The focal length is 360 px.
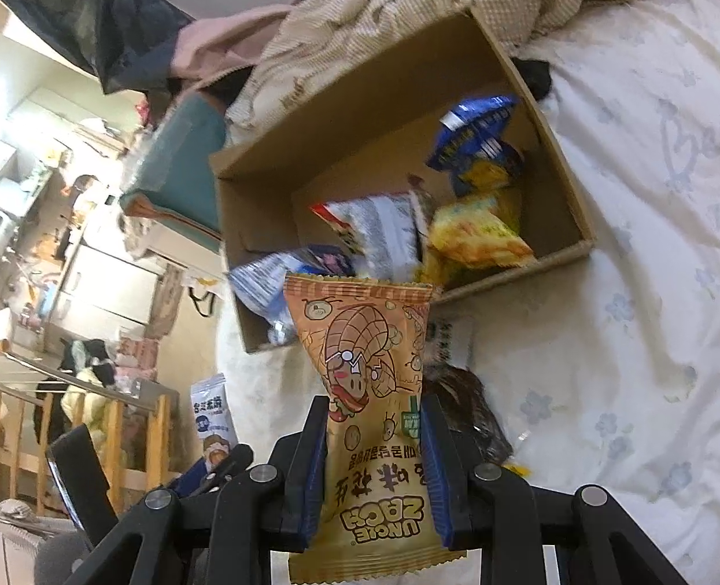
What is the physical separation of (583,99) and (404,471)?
13.80 inches

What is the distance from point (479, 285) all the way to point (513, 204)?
0.291ft

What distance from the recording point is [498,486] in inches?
2.67

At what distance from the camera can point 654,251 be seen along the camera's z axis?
0.181 meters

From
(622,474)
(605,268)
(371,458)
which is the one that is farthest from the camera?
(605,268)

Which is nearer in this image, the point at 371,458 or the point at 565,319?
the point at 371,458

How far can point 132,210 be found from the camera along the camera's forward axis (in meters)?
0.573

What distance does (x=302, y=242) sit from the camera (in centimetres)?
39.8

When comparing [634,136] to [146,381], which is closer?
[634,136]

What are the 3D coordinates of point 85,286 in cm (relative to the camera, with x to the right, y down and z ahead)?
(-205.3, -8.6, 209.0)

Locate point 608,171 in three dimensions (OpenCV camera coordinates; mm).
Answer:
(199, -102, 226)

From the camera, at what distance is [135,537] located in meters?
0.052

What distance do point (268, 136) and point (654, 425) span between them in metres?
0.367

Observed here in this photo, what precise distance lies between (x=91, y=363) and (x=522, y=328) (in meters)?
2.574

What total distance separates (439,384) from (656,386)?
159 millimetres

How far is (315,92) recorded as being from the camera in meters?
0.251

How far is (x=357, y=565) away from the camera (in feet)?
0.263

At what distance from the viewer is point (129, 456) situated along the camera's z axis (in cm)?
158.4

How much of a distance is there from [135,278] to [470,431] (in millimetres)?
2964

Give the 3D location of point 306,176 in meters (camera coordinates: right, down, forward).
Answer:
(-0.059, -0.129, 0.379)

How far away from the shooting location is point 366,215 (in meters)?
0.265

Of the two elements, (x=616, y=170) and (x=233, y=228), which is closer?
(x=616, y=170)

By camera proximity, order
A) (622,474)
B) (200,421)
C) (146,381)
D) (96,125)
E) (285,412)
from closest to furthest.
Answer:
(622,474) → (200,421) → (285,412) → (146,381) → (96,125)
